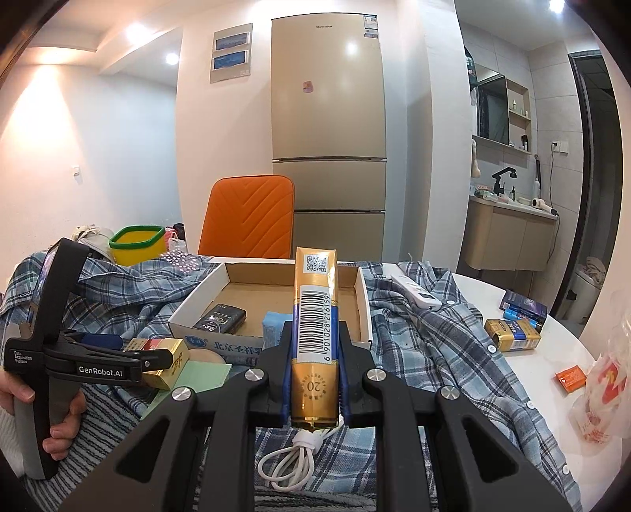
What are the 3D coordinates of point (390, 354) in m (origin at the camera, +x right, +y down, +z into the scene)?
(0.086, 0.102, 0.255)

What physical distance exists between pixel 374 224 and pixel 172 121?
336.8cm

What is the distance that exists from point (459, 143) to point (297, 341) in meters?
1.31

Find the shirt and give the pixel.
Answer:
(426, 347)

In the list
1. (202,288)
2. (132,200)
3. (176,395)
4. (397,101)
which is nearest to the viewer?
(176,395)

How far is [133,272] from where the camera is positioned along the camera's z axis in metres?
0.36

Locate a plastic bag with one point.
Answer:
[607, 382]

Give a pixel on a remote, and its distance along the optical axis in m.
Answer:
[417, 295], 0.322 m

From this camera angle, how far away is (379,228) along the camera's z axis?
3.650 feet

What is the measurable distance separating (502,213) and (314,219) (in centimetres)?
105.2

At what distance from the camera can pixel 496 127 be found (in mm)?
1239

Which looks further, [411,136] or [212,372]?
[411,136]

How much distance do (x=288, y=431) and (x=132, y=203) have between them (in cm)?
325.3

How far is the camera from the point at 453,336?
243 millimetres

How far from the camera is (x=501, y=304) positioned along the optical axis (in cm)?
33.1

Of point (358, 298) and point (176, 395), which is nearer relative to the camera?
point (176, 395)

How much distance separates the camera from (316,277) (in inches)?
4.27

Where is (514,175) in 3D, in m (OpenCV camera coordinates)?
(1.328, -0.602, 1.120)

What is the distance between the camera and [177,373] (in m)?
0.20

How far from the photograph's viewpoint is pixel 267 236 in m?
0.69
